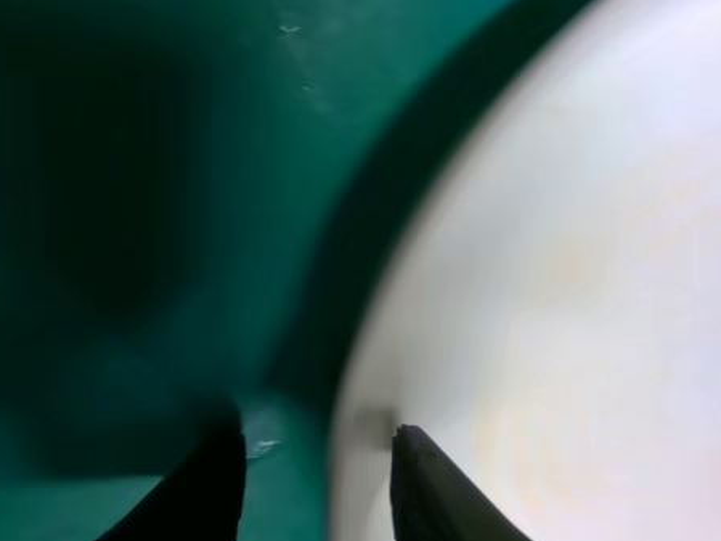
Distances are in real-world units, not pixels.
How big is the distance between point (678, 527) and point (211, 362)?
13.7 cm

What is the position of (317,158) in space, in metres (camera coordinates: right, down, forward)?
(-0.007, -0.018, 0.082)

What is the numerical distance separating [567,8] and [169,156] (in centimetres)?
6.9

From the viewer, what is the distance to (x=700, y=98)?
103mm

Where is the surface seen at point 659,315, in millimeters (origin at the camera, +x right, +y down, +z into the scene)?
(64, 10, 118)

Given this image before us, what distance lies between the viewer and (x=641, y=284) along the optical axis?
0.371ft

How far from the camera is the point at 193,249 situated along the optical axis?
78mm

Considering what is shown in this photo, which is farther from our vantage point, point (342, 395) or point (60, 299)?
point (342, 395)

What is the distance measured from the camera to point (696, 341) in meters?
0.124

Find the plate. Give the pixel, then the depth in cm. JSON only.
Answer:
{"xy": [606, 264], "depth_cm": 10.8}

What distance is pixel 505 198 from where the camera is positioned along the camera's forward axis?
0.315 feet

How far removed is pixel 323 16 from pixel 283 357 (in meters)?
0.055

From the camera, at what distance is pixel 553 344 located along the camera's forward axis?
0.111 meters

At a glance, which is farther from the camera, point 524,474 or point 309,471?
point 524,474

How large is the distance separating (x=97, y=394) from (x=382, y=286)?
0.166 feet

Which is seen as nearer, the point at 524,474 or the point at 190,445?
the point at 190,445

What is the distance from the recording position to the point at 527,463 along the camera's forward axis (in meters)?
0.120

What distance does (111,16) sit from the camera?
0.209ft
